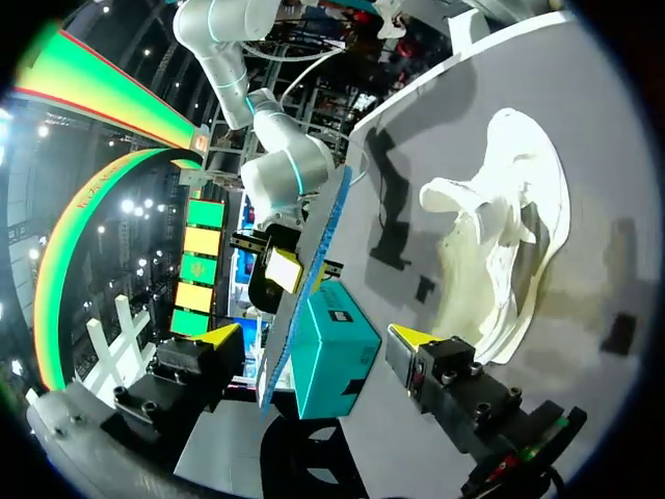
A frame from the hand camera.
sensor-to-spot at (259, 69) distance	178.5 centimetres
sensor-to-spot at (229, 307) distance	627.1 centimetres
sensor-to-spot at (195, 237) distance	593.1 centimetres
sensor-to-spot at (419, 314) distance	35.3 centimetres
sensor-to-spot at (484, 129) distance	23.4 centimetres
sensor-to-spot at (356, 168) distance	79.6 centimetres
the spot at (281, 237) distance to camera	24.2 centimetres
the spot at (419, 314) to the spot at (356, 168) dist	61.3 centimetres
